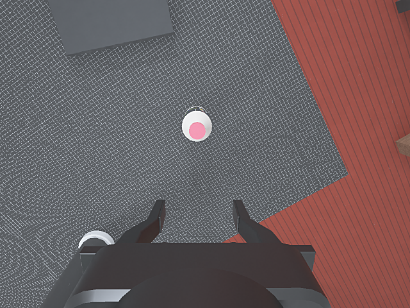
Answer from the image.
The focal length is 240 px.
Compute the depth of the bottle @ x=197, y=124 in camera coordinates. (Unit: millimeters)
Around 431 millimeters.
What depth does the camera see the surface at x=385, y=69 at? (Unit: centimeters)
It's about 131.9 centimeters away.
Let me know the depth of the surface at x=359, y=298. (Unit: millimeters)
About 1793 millimeters.
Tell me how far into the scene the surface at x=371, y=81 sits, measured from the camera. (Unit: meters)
The depth is 1.334 meters.
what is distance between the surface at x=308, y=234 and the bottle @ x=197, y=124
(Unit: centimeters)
My estimate is 149.3 centimeters.
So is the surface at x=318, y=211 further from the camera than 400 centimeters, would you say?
no
